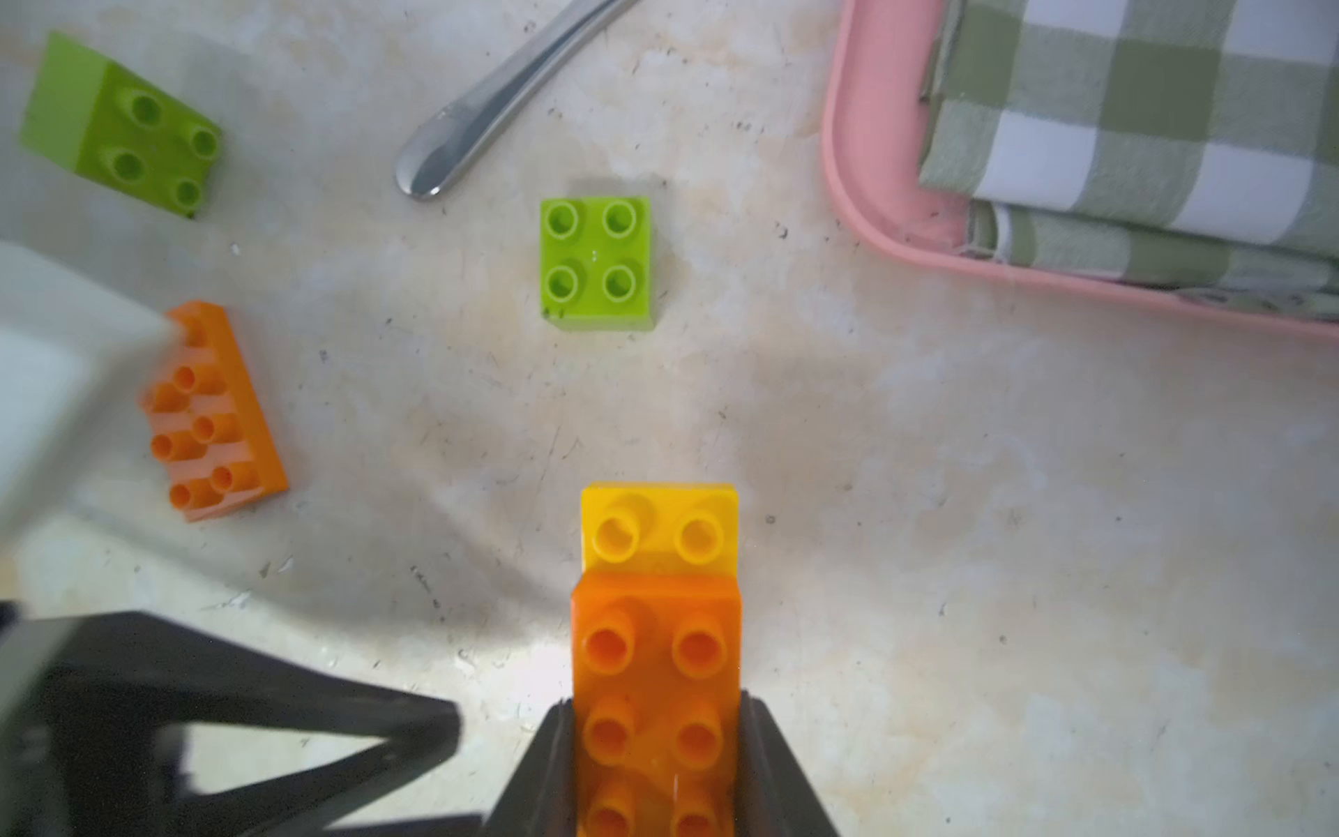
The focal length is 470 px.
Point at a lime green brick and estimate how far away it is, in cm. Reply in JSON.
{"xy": [598, 260], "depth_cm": 13.3}
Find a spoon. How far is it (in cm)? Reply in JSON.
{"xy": [499, 95], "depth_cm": 15.0}
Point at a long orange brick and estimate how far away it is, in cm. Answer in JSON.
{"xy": [656, 653], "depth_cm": 8.4}
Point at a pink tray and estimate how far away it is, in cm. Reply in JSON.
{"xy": [869, 182], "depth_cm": 14.2}
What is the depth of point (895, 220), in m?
0.140
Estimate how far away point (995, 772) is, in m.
0.150
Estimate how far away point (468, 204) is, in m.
0.154
